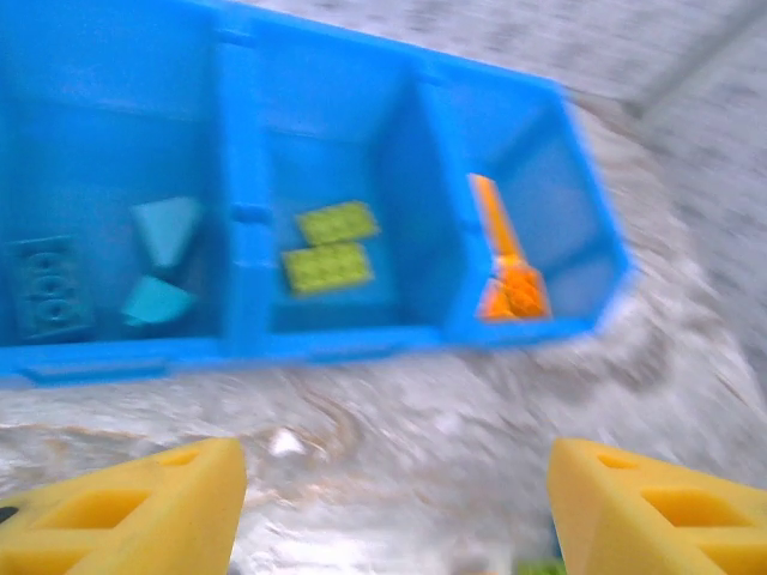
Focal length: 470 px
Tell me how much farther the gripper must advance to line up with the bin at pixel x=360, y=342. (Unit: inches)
8.0
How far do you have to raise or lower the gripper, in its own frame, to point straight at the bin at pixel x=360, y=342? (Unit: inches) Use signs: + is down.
3.9
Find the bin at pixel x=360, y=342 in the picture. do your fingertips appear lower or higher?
lower
